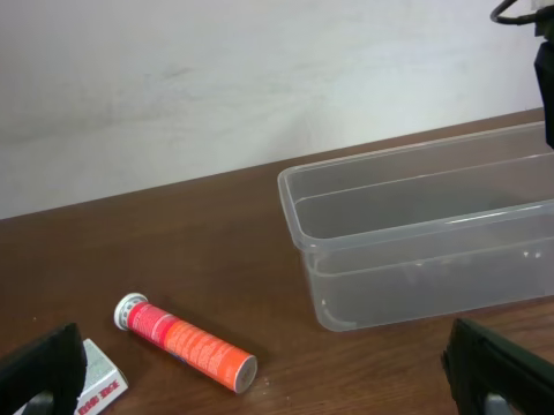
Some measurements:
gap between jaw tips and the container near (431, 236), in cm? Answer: 19.3
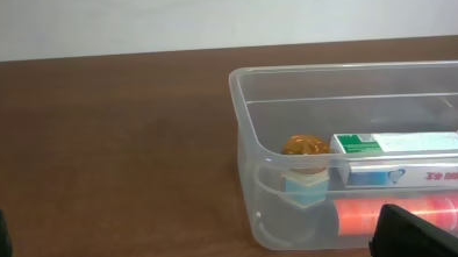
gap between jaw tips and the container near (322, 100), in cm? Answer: 29.2
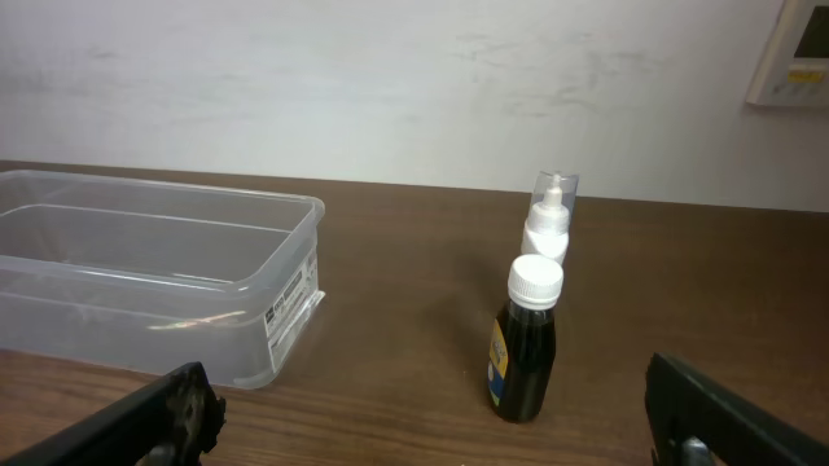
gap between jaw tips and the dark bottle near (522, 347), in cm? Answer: 17.3
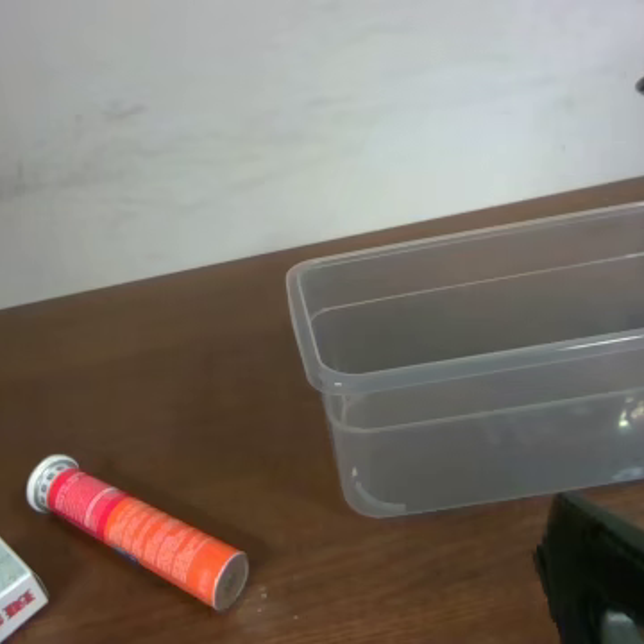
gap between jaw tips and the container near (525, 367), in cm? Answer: 18.8
